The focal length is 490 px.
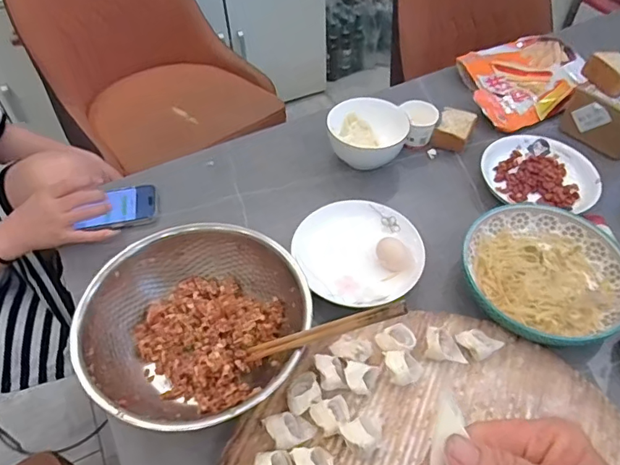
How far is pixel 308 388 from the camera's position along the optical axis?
1.768 ft

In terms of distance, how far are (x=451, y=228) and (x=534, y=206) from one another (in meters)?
0.12

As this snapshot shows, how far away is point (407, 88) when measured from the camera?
38.49 inches

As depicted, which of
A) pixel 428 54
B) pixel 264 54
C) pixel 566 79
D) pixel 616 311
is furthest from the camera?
pixel 264 54

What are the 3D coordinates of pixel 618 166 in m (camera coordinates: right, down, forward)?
(0.505, -0.109, 0.795)

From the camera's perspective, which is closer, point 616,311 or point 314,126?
point 616,311

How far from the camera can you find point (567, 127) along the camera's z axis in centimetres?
85.8

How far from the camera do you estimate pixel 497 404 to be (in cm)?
53.6

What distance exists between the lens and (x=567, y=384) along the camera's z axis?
1.808 feet

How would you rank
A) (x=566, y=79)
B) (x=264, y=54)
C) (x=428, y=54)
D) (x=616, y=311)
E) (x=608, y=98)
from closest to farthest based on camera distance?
(x=616, y=311) < (x=608, y=98) < (x=566, y=79) < (x=428, y=54) < (x=264, y=54)

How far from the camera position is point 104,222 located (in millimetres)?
722

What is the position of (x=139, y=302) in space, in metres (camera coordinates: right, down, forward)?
(-0.210, 0.086, 0.616)

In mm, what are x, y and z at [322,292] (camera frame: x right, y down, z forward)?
(16, 78, 643)

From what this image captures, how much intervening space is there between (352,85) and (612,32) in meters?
1.04

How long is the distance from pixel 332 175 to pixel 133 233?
30.9cm

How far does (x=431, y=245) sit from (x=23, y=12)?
1.11m

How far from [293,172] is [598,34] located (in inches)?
44.63

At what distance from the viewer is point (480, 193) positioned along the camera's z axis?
77.2 centimetres

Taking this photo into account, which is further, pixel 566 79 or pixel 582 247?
pixel 566 79

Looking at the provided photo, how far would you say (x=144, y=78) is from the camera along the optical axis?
125.3 centimetres

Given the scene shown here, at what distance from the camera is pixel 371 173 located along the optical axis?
807mm

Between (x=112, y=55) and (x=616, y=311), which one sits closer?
(x=616, y=311)

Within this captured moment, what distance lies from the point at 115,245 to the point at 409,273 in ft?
1.36
